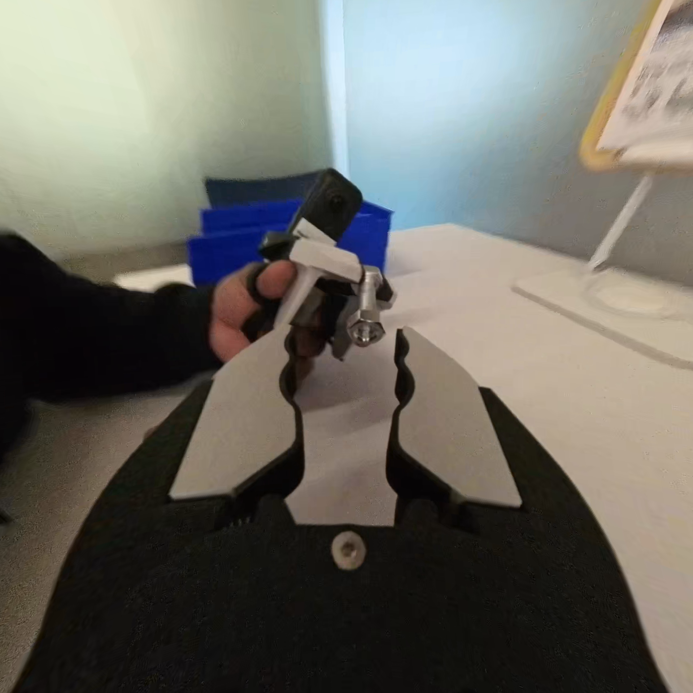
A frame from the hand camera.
Which is further into the scene, point (169, 483) or point (668, 107)?
=> point (668, 107)
Tell me if point (425, 245) is farther away than point (222, 84).
=> no
Camera-to-point (248, 155) range (inches)?
=> 44.6 in
Less than 20 in from the camera: is that where point (111, 369) is?
=> yes
How far from the camera would you say point (397, 283) is (inches)?
=> 18.0 in
Between point (397, 283) and point (248, 155), how far is it (inches)?
=> 41.0 in
